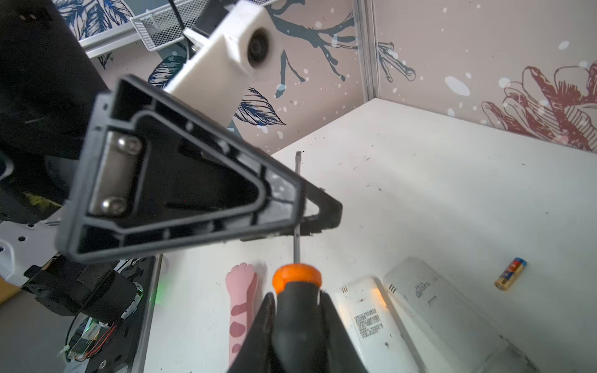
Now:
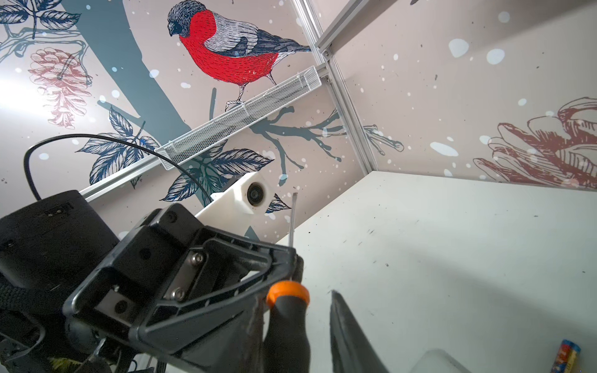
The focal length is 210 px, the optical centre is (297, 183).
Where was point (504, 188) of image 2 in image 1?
[502, 136]
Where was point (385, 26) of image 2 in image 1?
out of view
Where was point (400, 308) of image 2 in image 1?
[386, 225]
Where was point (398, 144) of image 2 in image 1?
[410, 71]
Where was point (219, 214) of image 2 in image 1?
moved
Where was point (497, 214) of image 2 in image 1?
[489, 158]
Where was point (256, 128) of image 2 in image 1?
hidden
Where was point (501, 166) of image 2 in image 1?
[506, 114]
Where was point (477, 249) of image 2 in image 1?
[463, 186]
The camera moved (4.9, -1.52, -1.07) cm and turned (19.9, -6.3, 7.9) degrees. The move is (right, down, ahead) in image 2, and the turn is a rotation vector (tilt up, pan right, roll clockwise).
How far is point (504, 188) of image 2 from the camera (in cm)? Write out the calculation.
In image 1: (502, 136)
Lens distortion: small
Without the rotation = (502, 136) rotated by (-19.9, 6.3, -7.9) degrees = (538, 177)
Shift in x = 538 − 504 = 34 px
Pixels from centre = 538 − 297 = 241 px
Depth = (focal length × move right − pixels from centre × move ahead) / shift = (210 × 4.9 − 241 × (-1.07)) / 34 = (1029 − (-257.87)) / 34 = 1286.87 / 34 = 37.8 cm
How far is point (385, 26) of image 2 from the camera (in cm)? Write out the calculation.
In image 1: out of view, so can't triangulate
Depth by eye ≈ 47.5 cm
